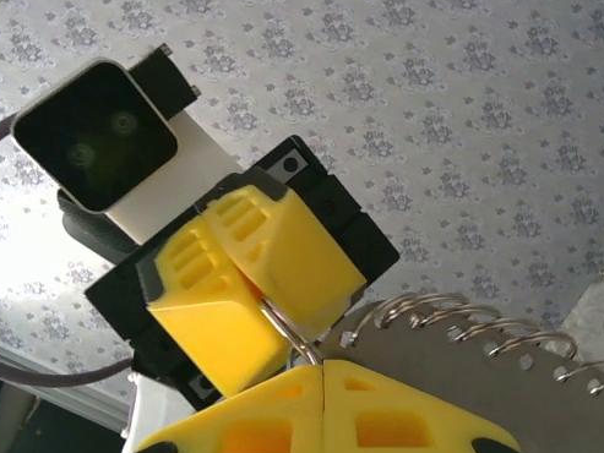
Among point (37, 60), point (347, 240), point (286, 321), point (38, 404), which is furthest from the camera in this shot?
point (38, 404)

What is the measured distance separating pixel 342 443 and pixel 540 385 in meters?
0.074

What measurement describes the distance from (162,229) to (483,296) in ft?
2.220

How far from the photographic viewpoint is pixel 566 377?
11.6 cm

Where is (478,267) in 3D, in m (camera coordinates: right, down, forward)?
(0.275, 0.064, 0.741)

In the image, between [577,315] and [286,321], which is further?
[577,315]

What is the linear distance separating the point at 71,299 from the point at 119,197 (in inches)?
28.08

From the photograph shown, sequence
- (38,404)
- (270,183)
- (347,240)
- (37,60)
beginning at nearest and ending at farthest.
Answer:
(270,183) < (347,240) < (37,60) < (38,404)

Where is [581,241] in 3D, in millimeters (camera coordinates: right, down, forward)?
(429, 24, 719)

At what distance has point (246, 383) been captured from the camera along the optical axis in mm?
122

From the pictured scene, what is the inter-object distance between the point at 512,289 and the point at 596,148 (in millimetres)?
245

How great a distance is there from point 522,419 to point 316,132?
61.3 centimetres

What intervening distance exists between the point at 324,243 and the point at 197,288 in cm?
3.5

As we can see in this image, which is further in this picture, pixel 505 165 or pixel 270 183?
pixel 505 165

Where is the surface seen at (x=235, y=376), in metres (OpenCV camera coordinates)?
(-0.017, 0.038, 0.123)

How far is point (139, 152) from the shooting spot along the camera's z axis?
172 mm

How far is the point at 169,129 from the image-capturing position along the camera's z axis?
175mm

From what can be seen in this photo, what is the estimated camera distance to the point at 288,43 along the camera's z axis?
66.6 cm

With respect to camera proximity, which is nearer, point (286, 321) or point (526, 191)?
point (286, 321)

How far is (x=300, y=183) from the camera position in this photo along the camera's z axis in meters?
0.196

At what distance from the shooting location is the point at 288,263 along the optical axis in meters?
0.118

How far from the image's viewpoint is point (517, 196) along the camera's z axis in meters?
0.705

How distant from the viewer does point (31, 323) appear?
0.821 metres
